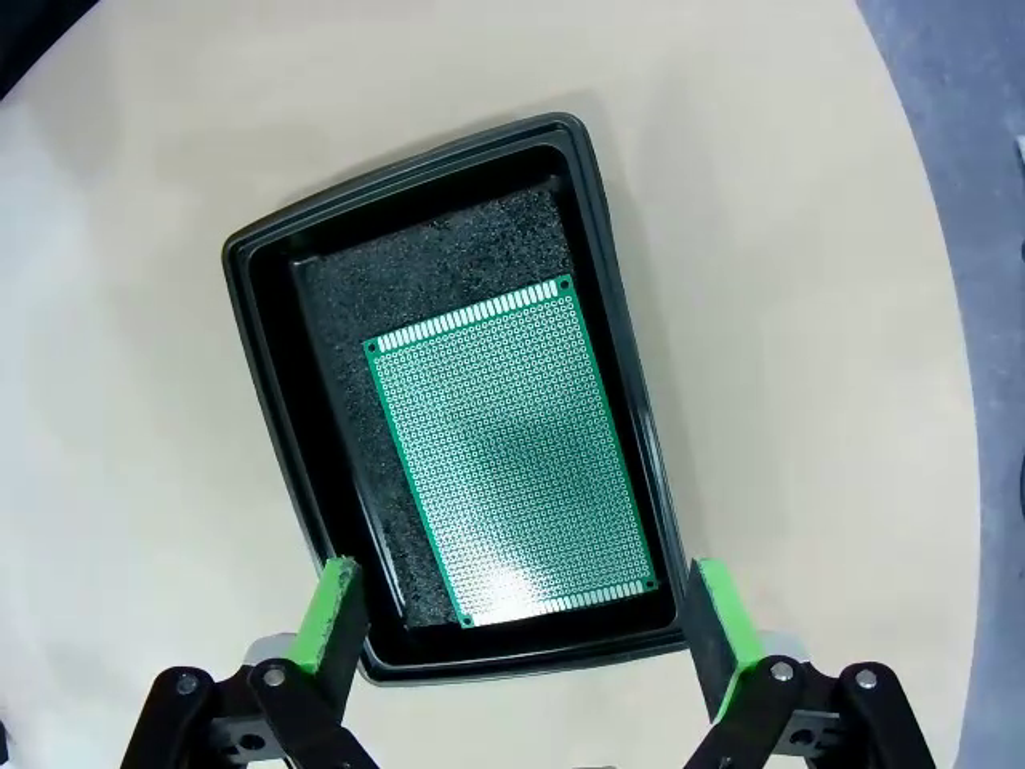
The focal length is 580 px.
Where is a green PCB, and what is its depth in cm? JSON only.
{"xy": [510, 454], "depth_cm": 20.9}
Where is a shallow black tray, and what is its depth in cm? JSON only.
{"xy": [276, 386], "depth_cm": 20.4}
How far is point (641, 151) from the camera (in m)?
0.193
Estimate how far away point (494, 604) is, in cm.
22.1
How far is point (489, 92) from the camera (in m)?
0.197
